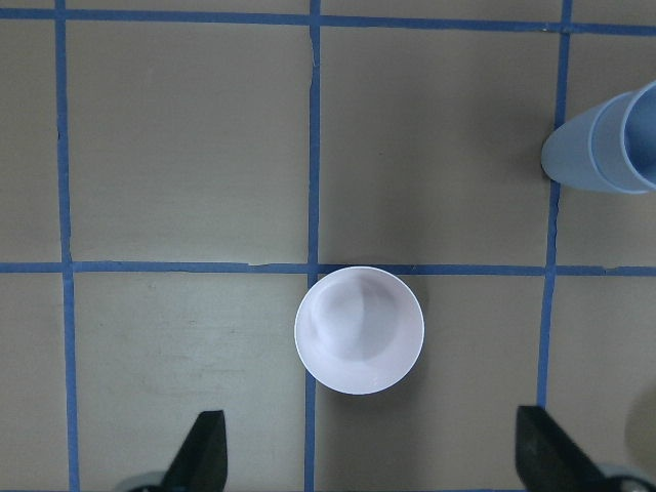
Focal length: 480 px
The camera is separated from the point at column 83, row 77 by 0.45 m.
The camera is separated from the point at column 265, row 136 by 0.46 m.
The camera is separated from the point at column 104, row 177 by 0.46 m.
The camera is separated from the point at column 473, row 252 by 0.48 m.
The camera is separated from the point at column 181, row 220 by 0.46 m.
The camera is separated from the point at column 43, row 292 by 0.47 m.
